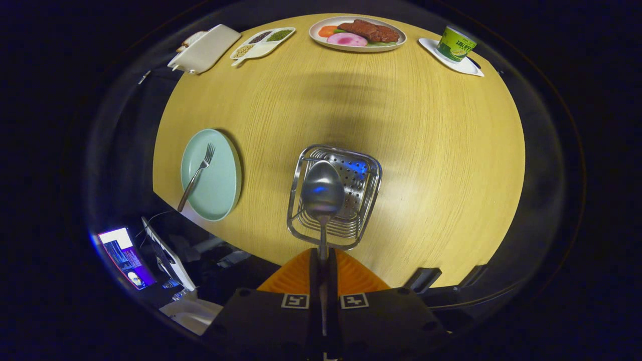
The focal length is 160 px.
the metal fork located at x=196, y=176 depth (from camera) (m) = 0.295
straight-line distance the pale green plate located at x=218, y=193 to the metal fork located at x=196, y=176 (m) = 0.084
the pale green plate located at x=218, y=193 distance from viewpoint (m) = 0.293
measured distance the spot at x=426, y=79 to the spot at x=344, y=105 (m) = 0.169
the spot at x=197, y=163 compared to the spot at x=350, y=288, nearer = spot at x=350, y=288
direct distance the spot at x=197, y=163–the spot at x=350, y=288 (m) = 0.398
est. distance the spot at x=247, y=161 to the spot at x=305, y=125 (m) = 0.126
